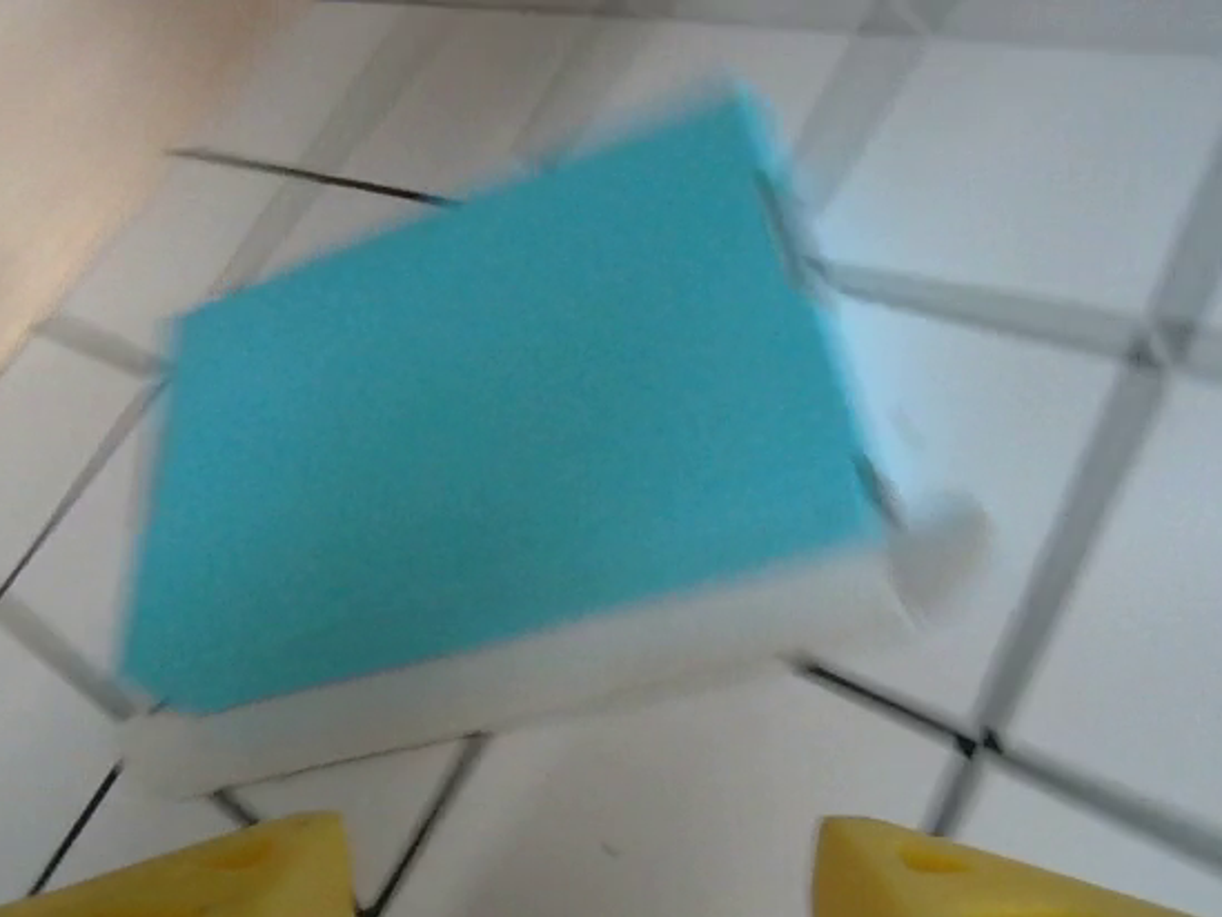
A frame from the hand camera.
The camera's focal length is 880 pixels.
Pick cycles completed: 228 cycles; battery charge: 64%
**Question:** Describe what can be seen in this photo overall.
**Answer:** A blurry, flat-topped teal object with a whitish side rests on a white tiled surface with grey and dark lines between the tiles. Two yellow gripper fingers poke in at the bottom corners. A peach-toned area fills the upper left corner.

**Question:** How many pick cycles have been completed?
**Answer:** 228 cycles

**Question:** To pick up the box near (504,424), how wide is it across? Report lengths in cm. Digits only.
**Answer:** 19.7

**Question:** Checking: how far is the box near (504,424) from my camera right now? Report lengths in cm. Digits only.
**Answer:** 21.9

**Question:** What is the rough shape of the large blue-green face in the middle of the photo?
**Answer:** Roughly rectangular

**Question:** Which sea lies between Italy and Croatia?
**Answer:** The Adriatic Sea

